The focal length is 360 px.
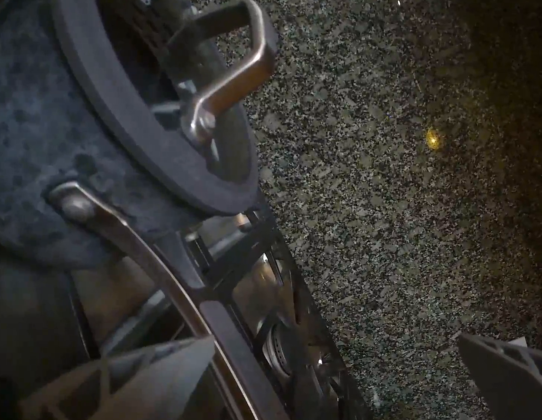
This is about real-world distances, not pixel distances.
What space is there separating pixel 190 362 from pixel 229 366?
0.043 m

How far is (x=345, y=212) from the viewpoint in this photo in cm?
60.4

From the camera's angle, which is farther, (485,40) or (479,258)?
(479,258)

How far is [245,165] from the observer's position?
0.690 feet

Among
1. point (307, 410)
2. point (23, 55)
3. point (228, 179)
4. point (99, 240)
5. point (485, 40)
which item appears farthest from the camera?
point (485, 40)

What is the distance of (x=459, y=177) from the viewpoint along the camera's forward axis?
1.799 feet

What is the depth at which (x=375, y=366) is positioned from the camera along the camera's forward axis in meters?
0.652

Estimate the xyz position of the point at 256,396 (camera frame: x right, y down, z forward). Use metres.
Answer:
(-0.007, 0.071, 0.132)

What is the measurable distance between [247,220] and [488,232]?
0.402 m

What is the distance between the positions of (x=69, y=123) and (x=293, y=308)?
0.416m

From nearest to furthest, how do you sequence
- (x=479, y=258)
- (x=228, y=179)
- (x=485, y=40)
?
(x=228, y=179) < (x=485, y=40) < (x=479, y=258)

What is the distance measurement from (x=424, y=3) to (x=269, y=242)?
429mm

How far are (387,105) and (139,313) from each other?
0.469 meters

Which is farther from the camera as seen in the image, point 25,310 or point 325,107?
point 325,107

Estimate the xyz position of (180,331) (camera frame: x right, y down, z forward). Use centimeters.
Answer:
(-6.9, 9.0, 27.1)

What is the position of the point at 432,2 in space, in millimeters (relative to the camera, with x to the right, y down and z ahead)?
(235, -320, 507)

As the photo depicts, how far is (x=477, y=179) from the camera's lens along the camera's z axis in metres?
0.541

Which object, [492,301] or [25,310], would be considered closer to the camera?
[25,310]

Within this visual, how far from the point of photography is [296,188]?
2.017 feet

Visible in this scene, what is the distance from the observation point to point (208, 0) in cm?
58.5

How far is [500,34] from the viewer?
490 millimetres

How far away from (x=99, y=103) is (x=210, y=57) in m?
0.116

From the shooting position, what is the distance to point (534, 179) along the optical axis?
0.518 m
